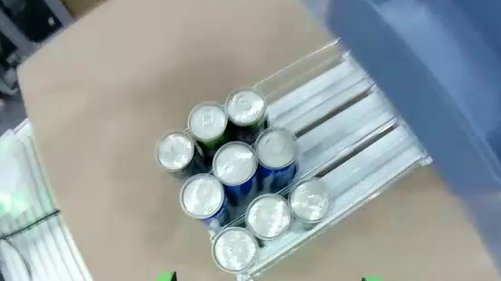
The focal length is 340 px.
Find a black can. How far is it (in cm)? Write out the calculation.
Pixel: (180, 156)
Opposite edges: (160, 165), (198, 146)
Apparent size = √((198 - 160)² + (165 - 146)²) = 42 px
True size ≈ 5.3 cm
Distance from the camera = focal length · true size / apparent size = 340 · 5.3 / 42 = 42.9 cm
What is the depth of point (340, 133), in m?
0.538
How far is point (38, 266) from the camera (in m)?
0.640
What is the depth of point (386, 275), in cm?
48.8
